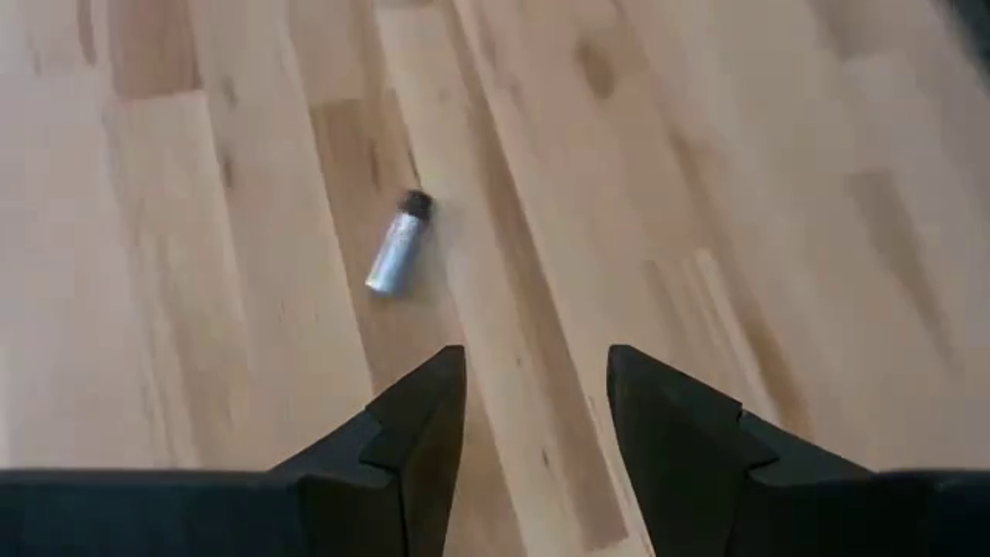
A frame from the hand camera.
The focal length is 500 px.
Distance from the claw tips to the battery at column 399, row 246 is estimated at 0.133m.
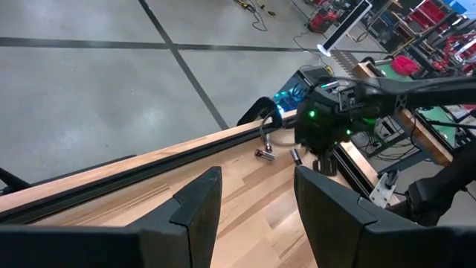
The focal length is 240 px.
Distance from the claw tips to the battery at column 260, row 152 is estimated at 0.444m.
